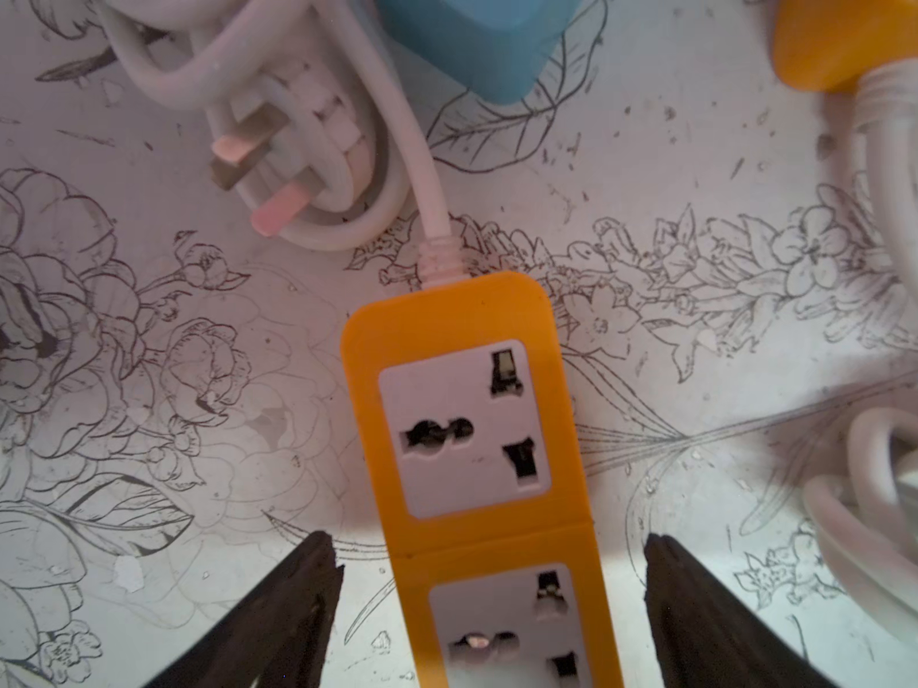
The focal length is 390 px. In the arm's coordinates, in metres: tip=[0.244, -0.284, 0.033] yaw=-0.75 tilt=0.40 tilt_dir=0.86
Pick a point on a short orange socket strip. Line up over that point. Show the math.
Short orange socket strip: at (473, 429)
Where the gripper would land: (494, 554)
Offset right in the picture ~ -0.005 m
Offset up in the picture ~ 0.033 m
Picture right, in the arm's axes = (cos(yaw), sin(yaw)) = (cos(-0.75), sin(-0.75)) = (0.732, -0.682)
Picture up, in the arm's axes = (-sin(yaw), cos(yaw)) = (0.682, 0.732)
Move = offset right * picture right + offset up * picture up = -0.005 * (0.732, -0.682) + 0.033 * (0.682, 0.732) = (0.019, 0.028) m
New position = tip + move = (0.244, -0.284) + (0.019, 0.028) = (0.263, -0.256) m
Distance to move = sqrt(0.019**2 + 0.028**2) = 0.034 m
Lined up before the move (within 0.02 m)? 0.034 >= 0.02, so no
